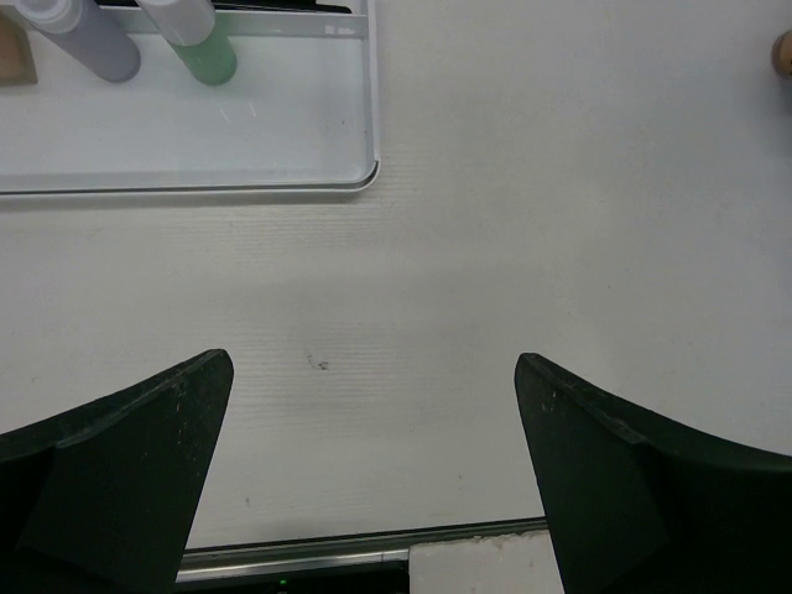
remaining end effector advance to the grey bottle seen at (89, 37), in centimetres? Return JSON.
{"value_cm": 18.5}
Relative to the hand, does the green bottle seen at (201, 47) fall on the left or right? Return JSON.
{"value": "left"}
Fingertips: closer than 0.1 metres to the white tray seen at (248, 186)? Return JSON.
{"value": false}
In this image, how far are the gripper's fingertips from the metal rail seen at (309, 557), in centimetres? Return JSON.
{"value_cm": 29.5}
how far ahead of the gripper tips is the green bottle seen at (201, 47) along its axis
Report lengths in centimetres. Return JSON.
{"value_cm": 18.4}
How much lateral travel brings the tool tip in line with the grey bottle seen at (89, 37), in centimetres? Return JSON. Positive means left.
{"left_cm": 15.4}
